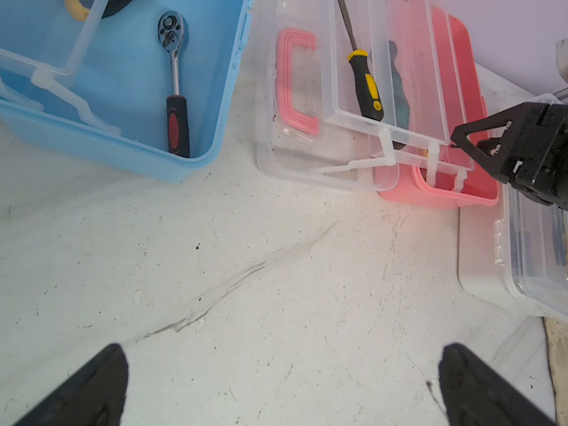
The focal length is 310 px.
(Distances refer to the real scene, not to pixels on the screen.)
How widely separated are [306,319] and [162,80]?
0.862 feet

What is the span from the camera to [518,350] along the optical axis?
1.526 feet

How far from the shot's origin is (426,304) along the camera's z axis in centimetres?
40.2

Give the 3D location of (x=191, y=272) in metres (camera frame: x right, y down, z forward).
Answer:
(-0.081, 0.048, 0.283)

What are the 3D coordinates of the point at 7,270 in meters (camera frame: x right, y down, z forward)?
(-0.193, 0.037, 0.228)

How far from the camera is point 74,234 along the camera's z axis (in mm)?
249

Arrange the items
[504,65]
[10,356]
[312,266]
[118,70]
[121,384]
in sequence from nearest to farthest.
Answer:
1. [121,384]
2. [10,356]
3. [118,70]
4. [312,266]
5. [504,65]

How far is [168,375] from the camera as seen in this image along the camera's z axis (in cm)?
26.3

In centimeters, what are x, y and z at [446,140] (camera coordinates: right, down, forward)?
(15.9, -6.7, 29.9)

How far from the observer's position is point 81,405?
79 mm

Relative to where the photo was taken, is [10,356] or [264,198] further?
[264,198]

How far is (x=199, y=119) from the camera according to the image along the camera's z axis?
0.308 metres

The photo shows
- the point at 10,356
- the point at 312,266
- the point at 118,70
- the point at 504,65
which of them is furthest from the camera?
the point at 504,65

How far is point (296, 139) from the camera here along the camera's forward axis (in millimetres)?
359

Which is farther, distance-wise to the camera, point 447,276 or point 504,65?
point 504,65

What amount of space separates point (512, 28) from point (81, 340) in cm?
75.4

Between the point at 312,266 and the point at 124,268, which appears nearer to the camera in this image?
the point at 124,268

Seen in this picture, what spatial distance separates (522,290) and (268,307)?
310 millimetres

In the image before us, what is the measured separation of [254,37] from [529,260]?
42.4 cm

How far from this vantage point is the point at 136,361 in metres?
0.254

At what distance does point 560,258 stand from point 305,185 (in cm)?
34.1

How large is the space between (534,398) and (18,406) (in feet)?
1.946

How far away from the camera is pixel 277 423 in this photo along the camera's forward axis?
11.58 inches
